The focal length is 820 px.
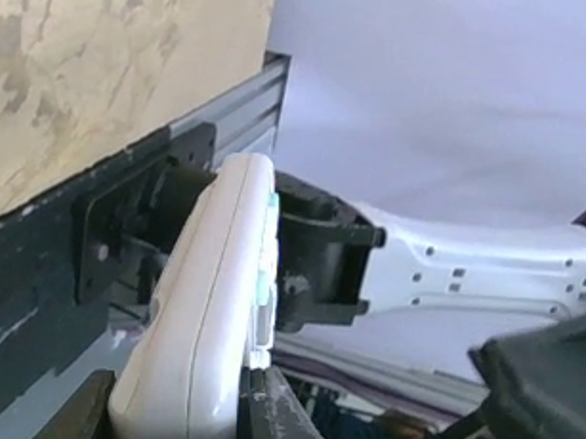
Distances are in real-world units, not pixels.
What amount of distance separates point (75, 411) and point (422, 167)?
0.703m

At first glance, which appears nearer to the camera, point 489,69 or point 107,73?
point 107,73

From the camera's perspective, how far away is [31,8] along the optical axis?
368mm

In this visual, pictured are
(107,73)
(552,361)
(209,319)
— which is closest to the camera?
(209,319)

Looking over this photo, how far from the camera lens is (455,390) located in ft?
2.807

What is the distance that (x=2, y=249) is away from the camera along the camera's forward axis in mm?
396

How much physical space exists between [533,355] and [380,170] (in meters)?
0.629

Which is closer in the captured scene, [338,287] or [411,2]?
[338,287]

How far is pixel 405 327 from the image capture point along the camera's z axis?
86.8 cm

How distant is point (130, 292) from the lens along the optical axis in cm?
54.3

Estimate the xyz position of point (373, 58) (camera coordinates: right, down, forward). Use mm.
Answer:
(73, -149, 774)

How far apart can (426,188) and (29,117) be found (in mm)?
484

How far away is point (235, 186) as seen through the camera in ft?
0.598

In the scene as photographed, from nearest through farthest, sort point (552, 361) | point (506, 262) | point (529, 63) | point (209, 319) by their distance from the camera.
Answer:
point (209, 319)
point (552, 361)
point (506, 262)
point (529, 63)

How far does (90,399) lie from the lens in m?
0.118

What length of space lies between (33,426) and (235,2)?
1.140 feet

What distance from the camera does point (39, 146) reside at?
40.9 centimetres

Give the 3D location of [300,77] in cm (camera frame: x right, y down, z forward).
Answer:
(0.6, -13.7, 80.1)

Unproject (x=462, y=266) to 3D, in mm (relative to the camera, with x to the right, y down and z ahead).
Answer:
(109, 31, 541)

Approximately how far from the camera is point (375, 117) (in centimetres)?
79.2

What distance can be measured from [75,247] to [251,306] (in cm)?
35.1

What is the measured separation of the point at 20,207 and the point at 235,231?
0.921 feet

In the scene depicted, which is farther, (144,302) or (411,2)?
(411,2)
